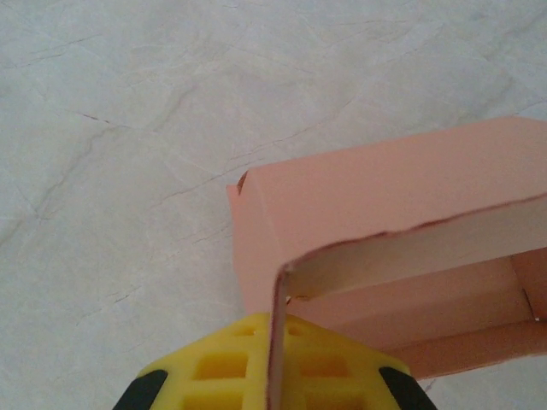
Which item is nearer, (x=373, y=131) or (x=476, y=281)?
(x=476, y=281)

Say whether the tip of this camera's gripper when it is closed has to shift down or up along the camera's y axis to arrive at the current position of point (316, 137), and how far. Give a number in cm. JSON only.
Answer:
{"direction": "up", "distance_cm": 7.8}

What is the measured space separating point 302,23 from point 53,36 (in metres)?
0.170

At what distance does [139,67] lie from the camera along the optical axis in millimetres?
221

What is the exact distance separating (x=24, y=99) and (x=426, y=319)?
0.918ft

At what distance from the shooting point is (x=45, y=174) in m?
0.203

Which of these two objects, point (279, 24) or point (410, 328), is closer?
point (410, 328)

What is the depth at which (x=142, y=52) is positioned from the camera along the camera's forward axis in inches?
8.81

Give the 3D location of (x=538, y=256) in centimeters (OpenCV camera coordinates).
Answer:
(14.3, 2.7, 17.6)

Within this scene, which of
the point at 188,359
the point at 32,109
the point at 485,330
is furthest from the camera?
the point at 32,109

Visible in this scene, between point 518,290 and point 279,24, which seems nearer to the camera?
point 518,290

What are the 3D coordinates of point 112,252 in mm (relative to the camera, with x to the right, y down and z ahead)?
(-90, 27, 193)

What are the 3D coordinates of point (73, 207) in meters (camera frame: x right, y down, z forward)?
(-0.116, 0.001, 0.198)

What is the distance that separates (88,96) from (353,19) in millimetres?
188

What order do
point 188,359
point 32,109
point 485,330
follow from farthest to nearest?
point 32,109
point 485,330
point 188,359

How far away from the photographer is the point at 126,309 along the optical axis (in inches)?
7.33

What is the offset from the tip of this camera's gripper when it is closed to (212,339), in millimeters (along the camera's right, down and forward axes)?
(-13, -5, -18)

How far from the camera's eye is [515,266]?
0.190 m

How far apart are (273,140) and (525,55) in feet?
0.616

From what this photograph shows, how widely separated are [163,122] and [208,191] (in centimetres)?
5.5

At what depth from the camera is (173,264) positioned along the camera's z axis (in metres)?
0.192

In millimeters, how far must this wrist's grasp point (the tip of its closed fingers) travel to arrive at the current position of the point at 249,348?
23

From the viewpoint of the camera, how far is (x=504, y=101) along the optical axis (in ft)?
0.732

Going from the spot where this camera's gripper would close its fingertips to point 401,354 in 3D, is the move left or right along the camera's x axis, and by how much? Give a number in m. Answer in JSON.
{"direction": "right", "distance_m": 0.071}

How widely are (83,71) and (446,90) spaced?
0.242 m

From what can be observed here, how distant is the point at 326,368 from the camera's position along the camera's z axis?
0.233ft

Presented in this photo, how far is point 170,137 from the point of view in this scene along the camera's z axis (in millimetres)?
210
